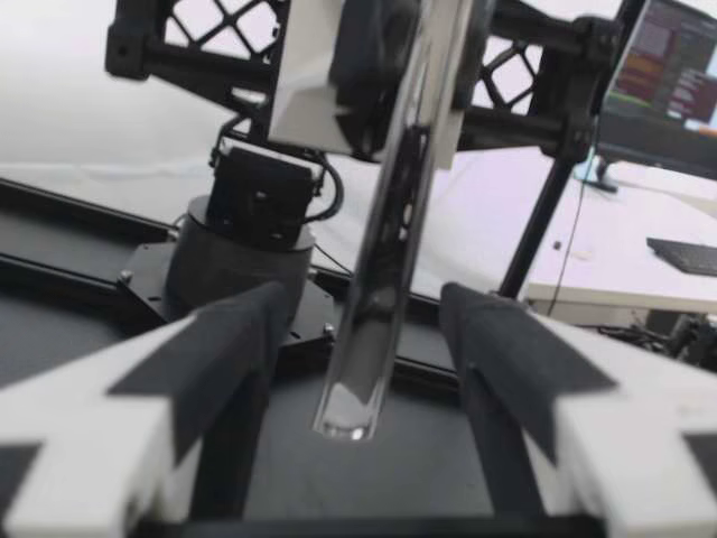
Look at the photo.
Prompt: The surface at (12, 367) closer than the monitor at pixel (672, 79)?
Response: yes

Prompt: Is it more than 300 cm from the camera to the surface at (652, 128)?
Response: no

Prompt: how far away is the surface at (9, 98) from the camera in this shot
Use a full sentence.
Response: From the viewpoint of this photo, the surface at (9, 98) is 87.8 cm away.

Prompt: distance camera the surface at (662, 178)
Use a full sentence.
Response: Measured from the camera, the surface at (662, 178) is 194.4 cm away.

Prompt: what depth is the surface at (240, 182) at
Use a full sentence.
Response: Relative to the camera, the surface at (240, 182) sits at a depth of 54.7 cm.

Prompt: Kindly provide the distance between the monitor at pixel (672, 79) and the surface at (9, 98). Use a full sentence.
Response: The segment joining the monitor at pixel (672, 79) and the surface at (9, 98) has a length of 124.1 cm.

